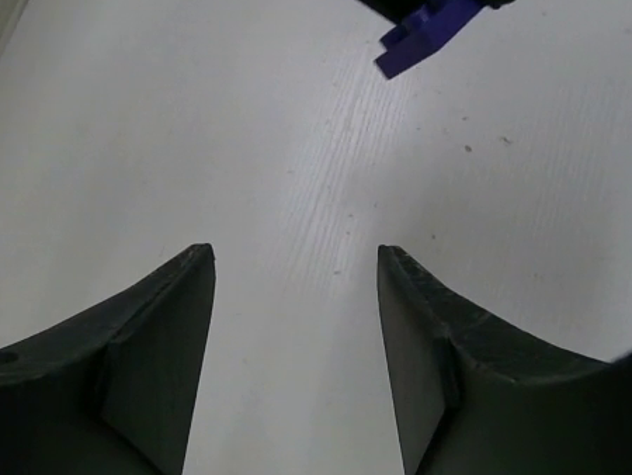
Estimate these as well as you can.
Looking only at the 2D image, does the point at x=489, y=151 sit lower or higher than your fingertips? Higher.
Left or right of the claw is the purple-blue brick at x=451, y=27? Right.
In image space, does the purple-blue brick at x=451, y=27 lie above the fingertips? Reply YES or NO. YES.
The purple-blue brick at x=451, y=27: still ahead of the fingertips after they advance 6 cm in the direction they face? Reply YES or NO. YES.
